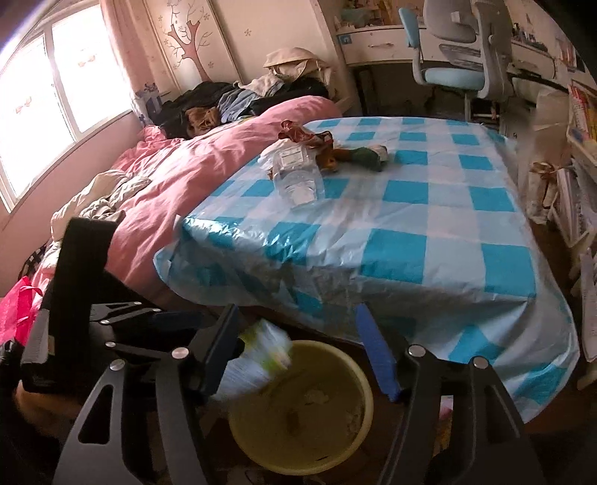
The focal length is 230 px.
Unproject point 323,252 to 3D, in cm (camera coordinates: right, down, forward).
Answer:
(2.4, 0.2, 21.8)

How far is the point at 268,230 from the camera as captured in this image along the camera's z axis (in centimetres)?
26.5

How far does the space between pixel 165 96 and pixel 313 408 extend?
2.018 meters

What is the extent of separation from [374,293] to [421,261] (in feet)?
0.172

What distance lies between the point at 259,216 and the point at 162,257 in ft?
0.568

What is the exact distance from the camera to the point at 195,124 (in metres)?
1.056

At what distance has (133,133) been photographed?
42.64 inches

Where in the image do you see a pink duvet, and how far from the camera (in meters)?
(194, 165), 0.448 meters

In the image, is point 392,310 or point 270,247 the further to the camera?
point 270,247

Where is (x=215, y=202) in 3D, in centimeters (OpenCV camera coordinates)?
(-14.3, -8.3, 37.2)

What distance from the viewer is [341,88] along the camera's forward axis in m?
0.942

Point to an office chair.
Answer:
[463, 67]

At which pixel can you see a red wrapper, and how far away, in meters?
(298, 134), 0.331 meters

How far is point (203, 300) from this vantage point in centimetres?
34.6

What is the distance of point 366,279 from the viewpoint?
0.644ft

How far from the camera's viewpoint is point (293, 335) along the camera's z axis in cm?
58.9

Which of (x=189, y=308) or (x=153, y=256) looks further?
(x=189, y=308)

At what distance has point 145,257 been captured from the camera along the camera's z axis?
1.040 feet

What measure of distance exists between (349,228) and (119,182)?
0.876m
